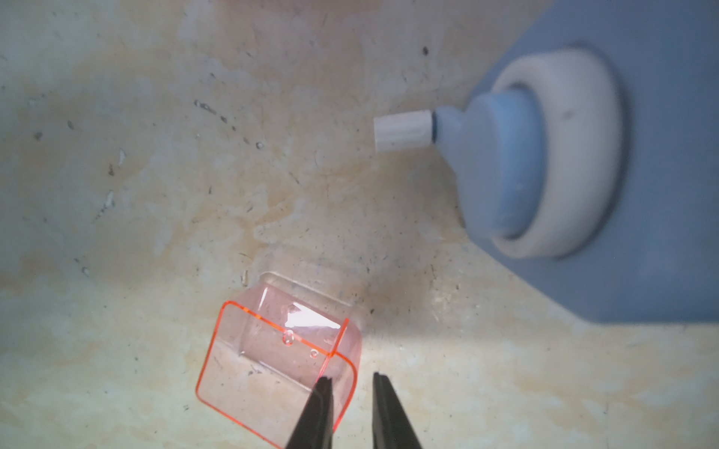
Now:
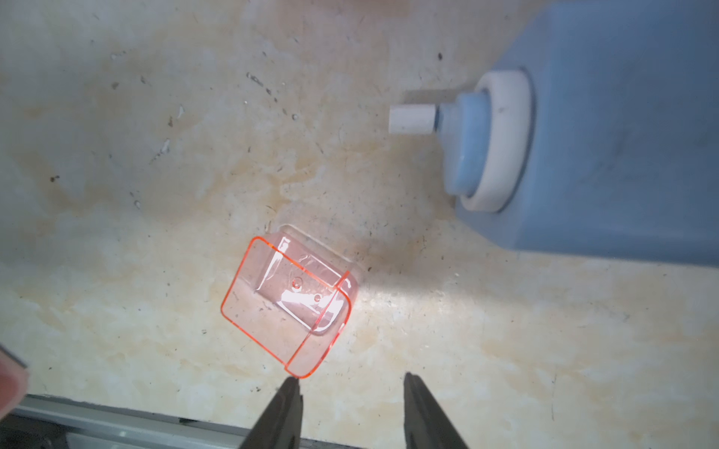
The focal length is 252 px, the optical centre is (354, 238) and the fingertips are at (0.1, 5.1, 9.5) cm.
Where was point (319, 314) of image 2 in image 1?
[319, 371]
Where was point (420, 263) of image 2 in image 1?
[431, 297]
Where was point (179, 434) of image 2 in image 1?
out of view
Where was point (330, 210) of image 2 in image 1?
[316, 248]
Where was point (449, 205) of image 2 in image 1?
[458, 225]
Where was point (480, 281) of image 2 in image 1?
[505, 308]
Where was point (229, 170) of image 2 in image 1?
[189, 217]
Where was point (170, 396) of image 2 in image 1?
out of view
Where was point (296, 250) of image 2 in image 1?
[282, 300]
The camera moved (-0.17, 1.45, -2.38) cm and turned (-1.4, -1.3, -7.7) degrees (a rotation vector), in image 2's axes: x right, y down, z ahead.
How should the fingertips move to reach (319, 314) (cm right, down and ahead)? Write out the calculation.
In image 1: (319, 371)
Lens distortion: small
Corrected for the turn = (319, 371) rotated by (1.4, 1.3, 7.7) degrees = (308, 357)
Parallax in y = 357 - 314 = 43 px
Pixels from centre = 357 - 238 = 119 px
Depth = (focal length * move down - pixels from centre * move ahead) / parallax = (252 * 1.45 - 119 * (-2.38)) / 43 = (365.4 - (-283.22)) / 43 = 648.62 / 43 = 15.1 cm
Right of the camera: about -2.1 cm
Down from the camera: about 4.2 cm
From the fingertips = (right, down, depth) - fingertips = (-2.1, 4.2, 15.1) - (0.1, 5.1, 9.5) = (-2.2, -0.9, 5.6) cm
Between the fingers? no
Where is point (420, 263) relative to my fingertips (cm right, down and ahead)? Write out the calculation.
In image 1: (431, 297)
Lens distortion: small
Corrected for the turn = (431, 297) rotated by (1.4, 1.3, 7.7) degrees = (429, 301)
Parallax in y = 301 - 263 = 38 px
Pixels from centre = 301 - 238 = 63 px
Depth = (focal length * move down - pixels from centre * move ahead) / parallax = (252 * 1.45 - 63 * (-2.38)) / 38 = (365.4 - (-149.94)) / 38 = 515.34 / 38 = 13.6 cm
Right of the camera = (x - centre x) * depth / focal length = (420 - 354) * 13.6 / 252 = 3.6 cm
Down from the camera = (y - centre y) * depth / focal length = (263 - 238) * 13.6 / 252 = 1.3 cm
From the fingertips = (right, down, depth) - fingertips = (3.6, 1.3, 13.6) - (0.1, 5.1, 9.5) = (3.5, -3.8, 4.1) cm
Between the fingers? no
